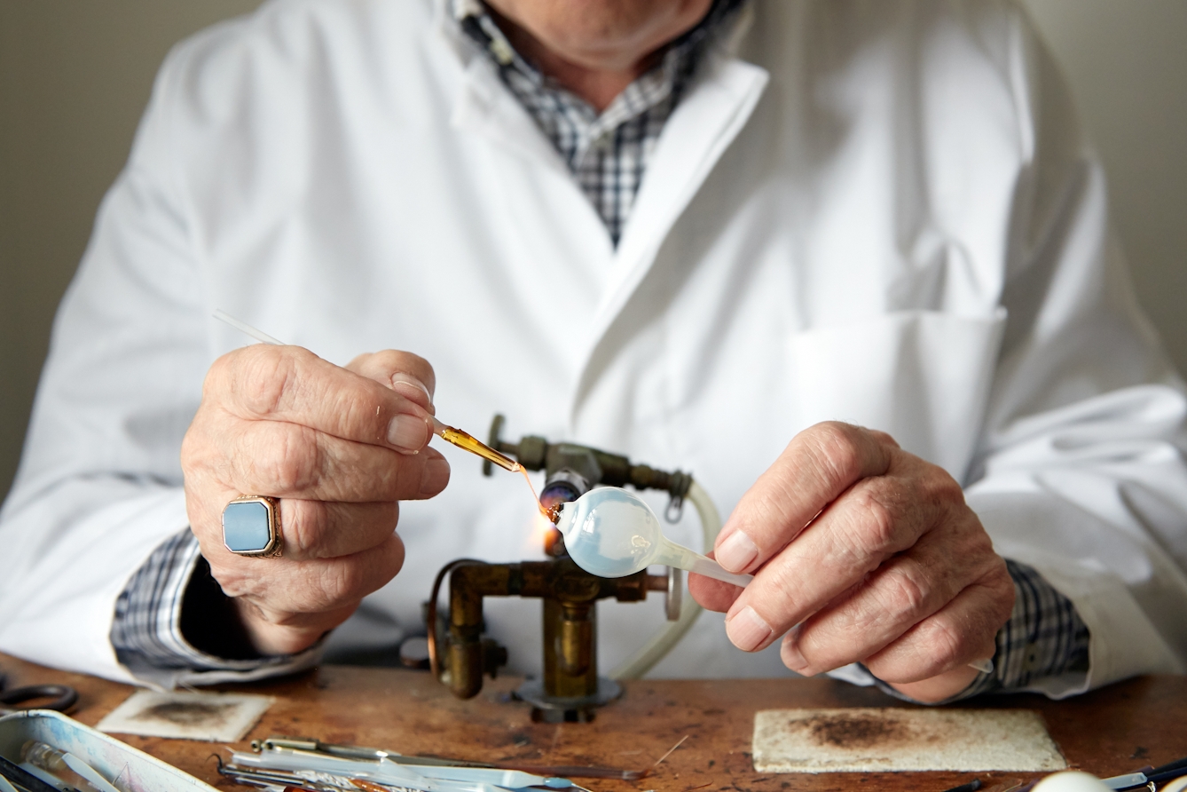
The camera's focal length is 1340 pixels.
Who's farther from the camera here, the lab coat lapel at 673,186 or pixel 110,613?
The lab coat lapel at 673,186.
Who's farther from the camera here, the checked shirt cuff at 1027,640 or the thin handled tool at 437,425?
The checked shirt cuff.
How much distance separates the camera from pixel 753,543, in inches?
~16.3 inches.
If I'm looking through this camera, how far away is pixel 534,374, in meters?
~0.616 meters.
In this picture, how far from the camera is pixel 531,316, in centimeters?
~62.3 centimeters.
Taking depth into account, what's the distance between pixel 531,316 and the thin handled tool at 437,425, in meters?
~0.211 meters.
